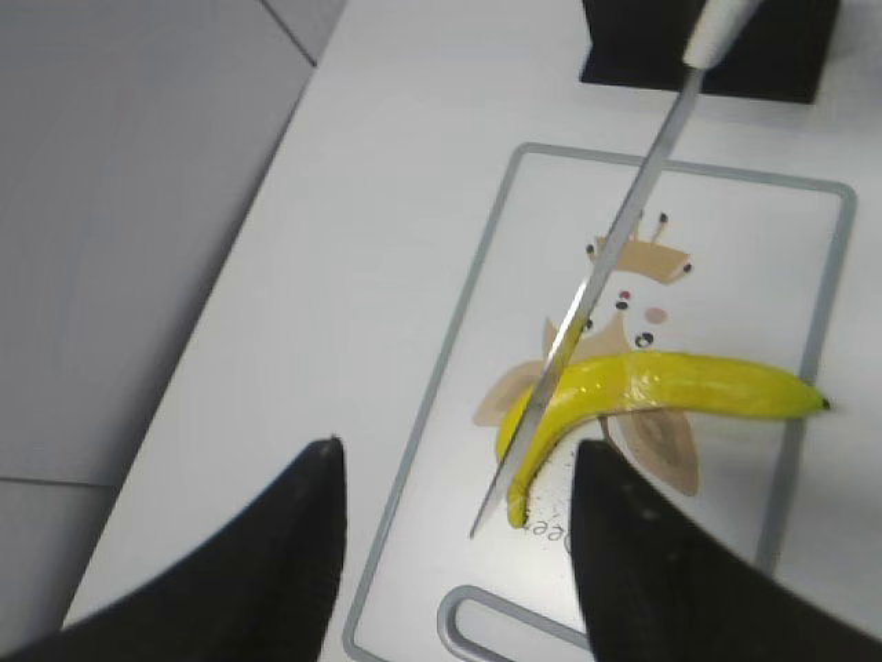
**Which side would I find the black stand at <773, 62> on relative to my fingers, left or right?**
Right

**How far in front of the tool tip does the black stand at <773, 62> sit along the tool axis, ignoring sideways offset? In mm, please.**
339 mm

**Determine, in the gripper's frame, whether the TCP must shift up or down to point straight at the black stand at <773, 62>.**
Up

